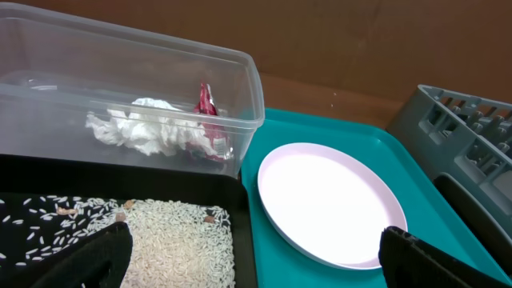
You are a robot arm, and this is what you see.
Input: With 300 millimetres more along my pointing direction, would I still be short of the black tray located at (42, 176)?
(a) No
(b) Yes
Output: a
Input: Q: lateral offset of the plate located at (331, 205) from the end effector's fingertips.
(a) left by 92 millimetres
(b) right by 92 millimetres
Output: b
Input: I need to line up with the black tray located at (42, 176). How far sideways?
(a) right by 196 millimetres
(b) left by 196 millimetres
Output: b
Input: How far from the camera would you say the plate located at (331, 205) is?
(a) 320 millimetres
(b) 458 millimetres
Output: a
